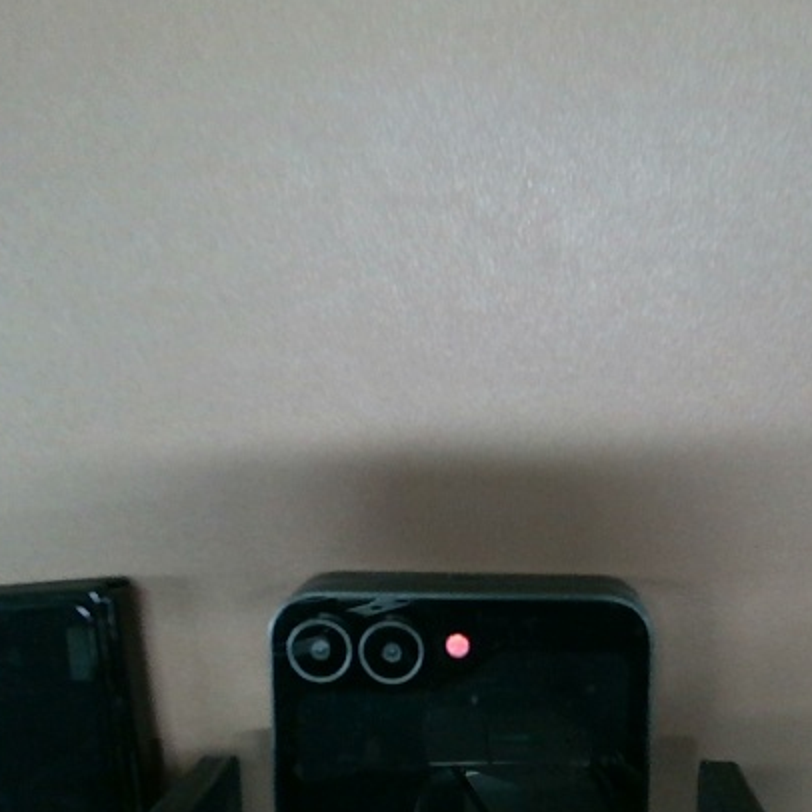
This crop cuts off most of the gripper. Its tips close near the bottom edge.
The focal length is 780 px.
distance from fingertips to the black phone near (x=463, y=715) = 0.035m.
